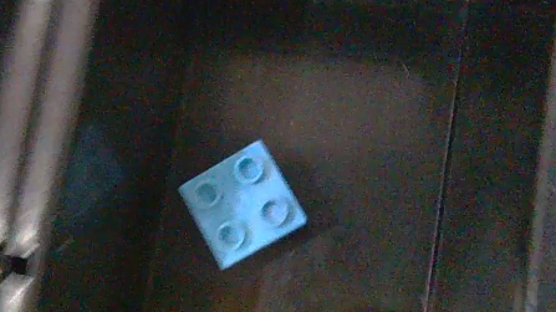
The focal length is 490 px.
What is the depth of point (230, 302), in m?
0.18
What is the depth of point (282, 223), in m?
0.15
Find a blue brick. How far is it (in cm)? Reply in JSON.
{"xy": [245, 204], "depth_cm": 15.9}
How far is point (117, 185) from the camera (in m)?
0.14
